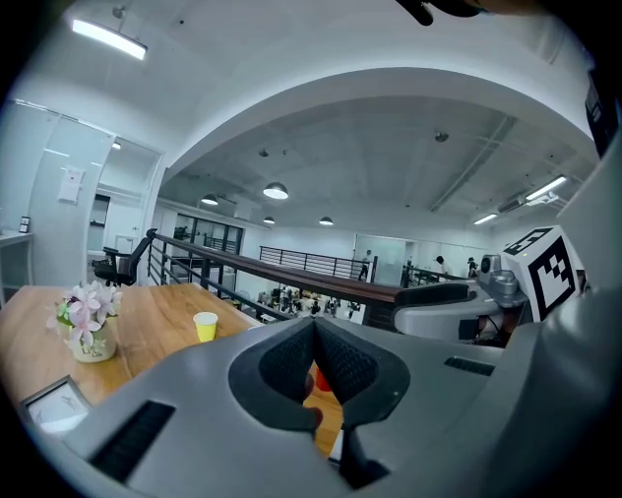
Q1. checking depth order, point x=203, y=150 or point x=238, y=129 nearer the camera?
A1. point x=238, y=129

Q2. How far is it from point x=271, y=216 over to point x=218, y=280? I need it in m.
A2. 3.83

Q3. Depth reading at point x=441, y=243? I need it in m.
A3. 4.76

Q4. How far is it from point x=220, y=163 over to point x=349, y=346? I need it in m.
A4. 5.18

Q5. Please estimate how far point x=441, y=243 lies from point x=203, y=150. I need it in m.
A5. 7.41

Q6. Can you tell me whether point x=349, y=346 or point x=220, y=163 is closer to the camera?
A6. point x=349, y=346

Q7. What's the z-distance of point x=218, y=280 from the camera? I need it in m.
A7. 6.09

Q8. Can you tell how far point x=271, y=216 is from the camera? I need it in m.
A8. 6.73

